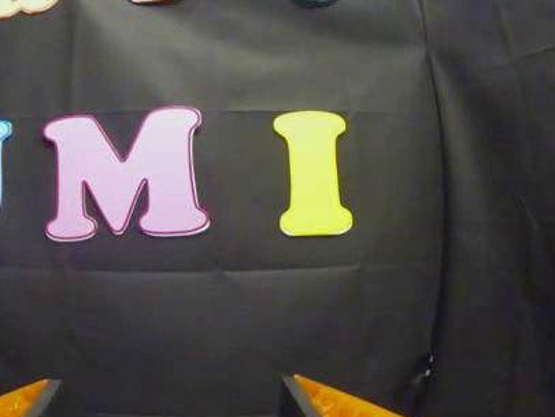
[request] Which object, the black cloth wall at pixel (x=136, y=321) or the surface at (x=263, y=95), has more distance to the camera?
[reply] surface at (x=263, y=95)
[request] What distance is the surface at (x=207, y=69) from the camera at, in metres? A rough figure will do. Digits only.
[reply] 0.99
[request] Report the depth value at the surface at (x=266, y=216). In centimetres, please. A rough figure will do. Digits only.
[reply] 94
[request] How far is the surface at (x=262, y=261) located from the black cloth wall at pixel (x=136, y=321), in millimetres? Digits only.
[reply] 298
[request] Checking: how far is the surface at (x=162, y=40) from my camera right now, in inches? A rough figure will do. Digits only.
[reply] 39
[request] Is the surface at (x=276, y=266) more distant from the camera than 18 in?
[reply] Yes.
